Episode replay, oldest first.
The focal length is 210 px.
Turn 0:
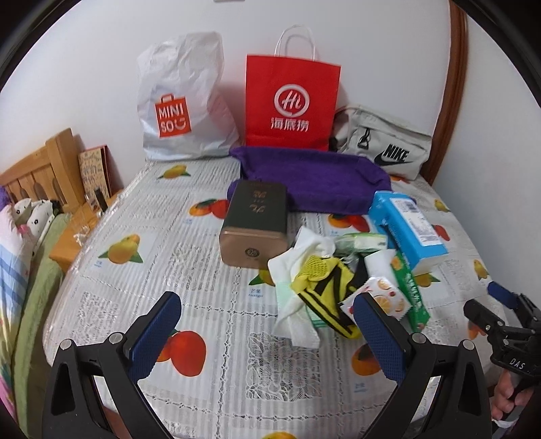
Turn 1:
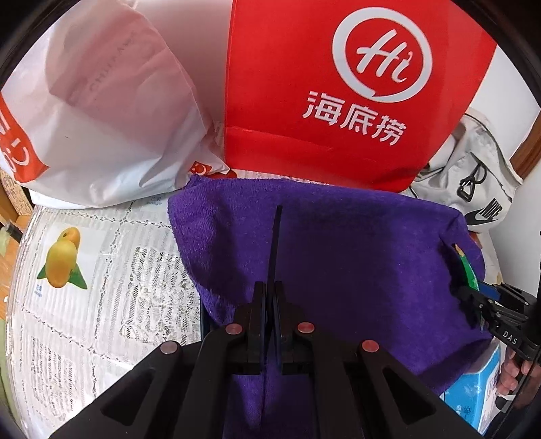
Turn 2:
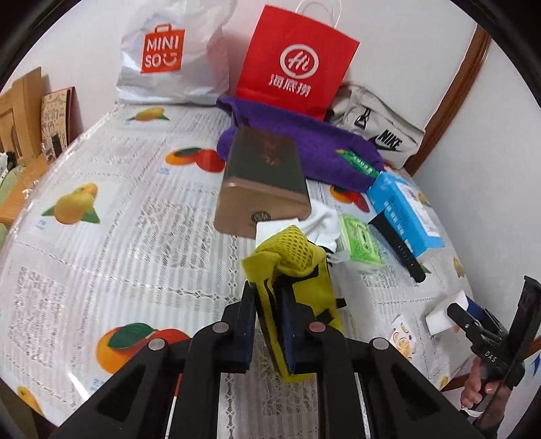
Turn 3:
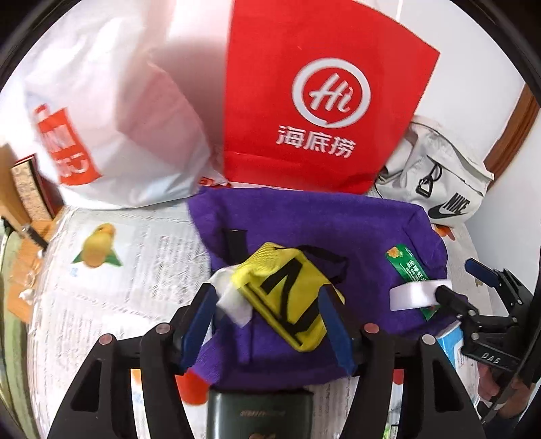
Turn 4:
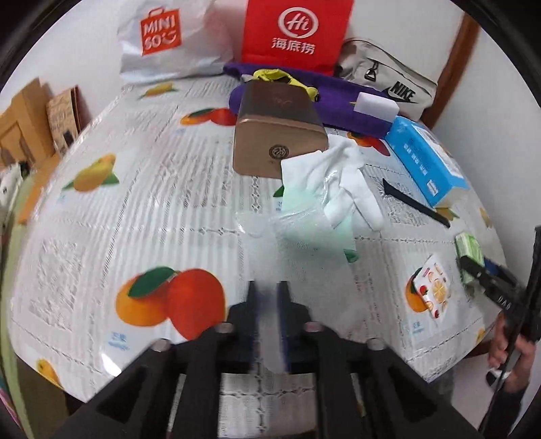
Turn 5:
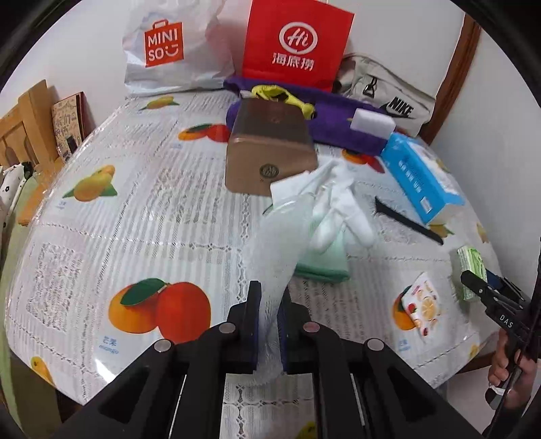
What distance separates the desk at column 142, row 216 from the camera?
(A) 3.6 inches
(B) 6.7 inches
(B)
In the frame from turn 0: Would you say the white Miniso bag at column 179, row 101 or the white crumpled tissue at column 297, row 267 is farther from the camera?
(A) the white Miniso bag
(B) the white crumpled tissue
(A)
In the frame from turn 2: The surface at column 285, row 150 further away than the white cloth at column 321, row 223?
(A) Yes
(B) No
(A)
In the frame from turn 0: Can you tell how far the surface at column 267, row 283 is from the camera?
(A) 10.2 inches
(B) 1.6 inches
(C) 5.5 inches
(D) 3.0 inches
(A)
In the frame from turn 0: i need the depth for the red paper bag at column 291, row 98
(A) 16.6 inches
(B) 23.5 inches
(A)
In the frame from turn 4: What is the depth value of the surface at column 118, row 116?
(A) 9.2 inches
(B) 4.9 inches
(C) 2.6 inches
(A)
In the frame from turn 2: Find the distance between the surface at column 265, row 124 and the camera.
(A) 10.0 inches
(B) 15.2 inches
(B)
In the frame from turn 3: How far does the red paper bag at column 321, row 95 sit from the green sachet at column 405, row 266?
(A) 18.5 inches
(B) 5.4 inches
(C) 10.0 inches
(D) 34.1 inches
(C)
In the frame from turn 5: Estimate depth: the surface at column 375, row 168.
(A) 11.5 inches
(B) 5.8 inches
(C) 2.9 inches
(A)
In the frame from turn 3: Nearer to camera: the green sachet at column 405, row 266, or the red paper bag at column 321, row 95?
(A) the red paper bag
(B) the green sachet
(A)
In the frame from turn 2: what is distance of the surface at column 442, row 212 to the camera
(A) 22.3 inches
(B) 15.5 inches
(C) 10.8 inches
(A)
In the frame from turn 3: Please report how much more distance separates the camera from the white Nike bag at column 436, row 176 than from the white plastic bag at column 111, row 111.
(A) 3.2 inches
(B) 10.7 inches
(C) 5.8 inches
(C)
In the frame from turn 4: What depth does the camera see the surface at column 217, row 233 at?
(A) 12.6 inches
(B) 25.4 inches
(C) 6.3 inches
(C)
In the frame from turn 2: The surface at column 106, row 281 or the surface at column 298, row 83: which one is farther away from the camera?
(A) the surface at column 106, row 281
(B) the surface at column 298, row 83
(B)
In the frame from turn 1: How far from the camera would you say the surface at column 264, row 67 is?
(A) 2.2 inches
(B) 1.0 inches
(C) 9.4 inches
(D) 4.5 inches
(D)
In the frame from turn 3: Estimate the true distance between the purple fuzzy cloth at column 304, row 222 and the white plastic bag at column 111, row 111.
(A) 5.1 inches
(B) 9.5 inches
(B)
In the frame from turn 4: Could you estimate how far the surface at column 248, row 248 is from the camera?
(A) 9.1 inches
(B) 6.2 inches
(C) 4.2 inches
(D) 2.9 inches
(B)
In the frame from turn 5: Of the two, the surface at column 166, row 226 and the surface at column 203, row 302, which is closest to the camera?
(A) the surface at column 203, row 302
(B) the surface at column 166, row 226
(A)
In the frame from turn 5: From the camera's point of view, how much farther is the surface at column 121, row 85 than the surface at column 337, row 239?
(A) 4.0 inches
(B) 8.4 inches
(B)
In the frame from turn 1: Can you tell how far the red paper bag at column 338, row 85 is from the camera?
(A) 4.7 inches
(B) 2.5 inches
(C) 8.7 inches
(A)
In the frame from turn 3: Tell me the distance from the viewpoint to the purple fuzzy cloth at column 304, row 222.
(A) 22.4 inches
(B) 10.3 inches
(B)
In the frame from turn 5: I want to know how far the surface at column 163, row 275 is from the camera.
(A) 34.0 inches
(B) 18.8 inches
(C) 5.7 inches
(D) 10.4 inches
(C)
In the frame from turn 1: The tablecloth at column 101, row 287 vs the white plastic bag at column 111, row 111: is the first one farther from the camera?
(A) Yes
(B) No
(A)
